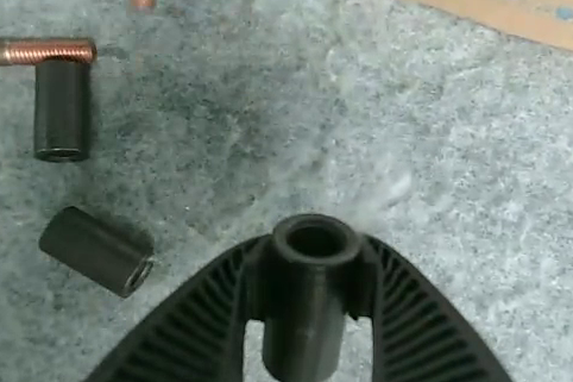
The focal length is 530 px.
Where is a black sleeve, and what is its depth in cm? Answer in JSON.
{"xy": [306, 320], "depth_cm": 11.6}
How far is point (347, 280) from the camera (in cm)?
11.5
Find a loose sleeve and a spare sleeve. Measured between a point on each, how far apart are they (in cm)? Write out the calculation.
Loose sleeve: pixel (63, 111), depth: about 19.2 cm
Spare sleeve: pixel (96, 249), depth: about 18.2 cm
Offset across the image: about 5.0 cm
Depth offset = 19.2 - 18.2 = 1.0 cm
Straight-line distance = sqrt(offset across the image^2 + depth offset^2) = sqrt(5.0^2 + 1.0^2) = 5.1 cm
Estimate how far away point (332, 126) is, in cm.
20.9
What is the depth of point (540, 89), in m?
0.22
